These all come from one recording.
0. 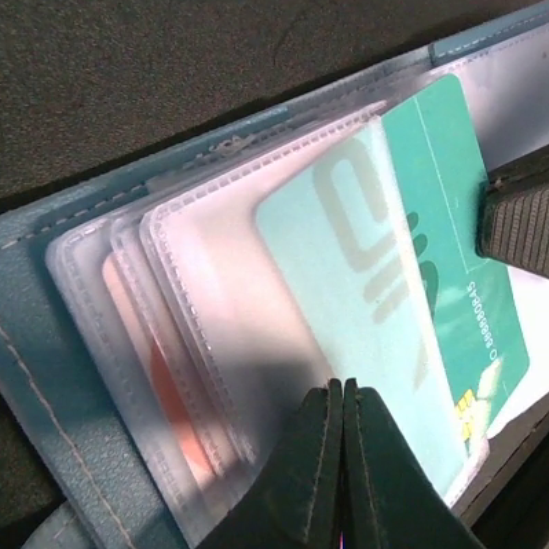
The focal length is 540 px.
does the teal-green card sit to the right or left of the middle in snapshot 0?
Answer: right
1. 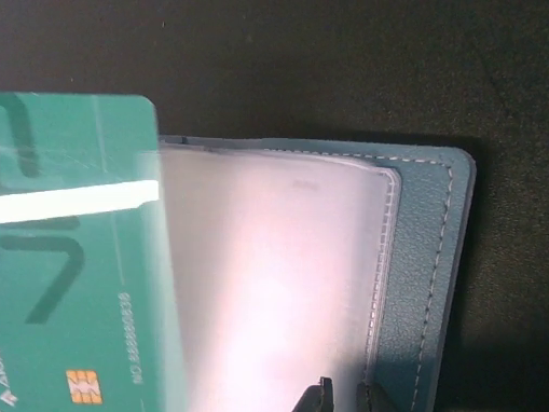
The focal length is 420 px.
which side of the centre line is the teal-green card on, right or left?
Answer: left
